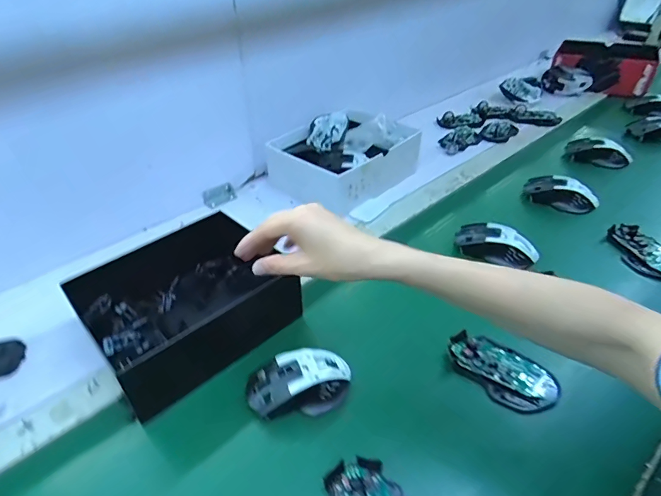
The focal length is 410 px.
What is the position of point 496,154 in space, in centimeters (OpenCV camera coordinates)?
(34.2, -19.3, 88.8)

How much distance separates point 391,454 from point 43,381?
41.1 cm

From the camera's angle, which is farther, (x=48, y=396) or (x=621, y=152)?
(x=621, y=152)

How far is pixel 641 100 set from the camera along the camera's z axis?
1.041 meters

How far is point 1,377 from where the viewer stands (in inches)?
18.43

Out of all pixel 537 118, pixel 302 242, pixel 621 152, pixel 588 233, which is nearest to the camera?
pixel 302 242

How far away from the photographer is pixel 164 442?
0.439 meters

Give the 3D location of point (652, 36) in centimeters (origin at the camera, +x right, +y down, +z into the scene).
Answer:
(109.8, -72.7, 150.8)

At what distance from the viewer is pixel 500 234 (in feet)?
2.054

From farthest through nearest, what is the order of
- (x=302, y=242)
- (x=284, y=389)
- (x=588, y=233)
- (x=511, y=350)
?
(x=588, y=233) → (x=511, y=350) → (x=284, y=389) → (x=302, y=242)

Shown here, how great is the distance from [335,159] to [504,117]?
20.99 inches

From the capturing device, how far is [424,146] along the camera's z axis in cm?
93.9

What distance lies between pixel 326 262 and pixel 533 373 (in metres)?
0.287

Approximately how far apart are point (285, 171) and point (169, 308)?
1.105 ft

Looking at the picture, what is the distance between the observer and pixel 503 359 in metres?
0.488

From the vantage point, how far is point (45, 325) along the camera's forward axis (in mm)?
528

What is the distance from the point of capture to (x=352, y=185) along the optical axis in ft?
2.303

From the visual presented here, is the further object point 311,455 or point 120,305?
point 120,305

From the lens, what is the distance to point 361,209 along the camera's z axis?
731 mm

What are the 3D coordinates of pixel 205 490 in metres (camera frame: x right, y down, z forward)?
(-0.134, 0.257, 0.432)

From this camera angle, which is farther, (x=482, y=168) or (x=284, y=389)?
(x=482, y=168)

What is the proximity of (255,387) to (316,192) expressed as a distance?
1.273ft

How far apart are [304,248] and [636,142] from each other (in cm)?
89.0
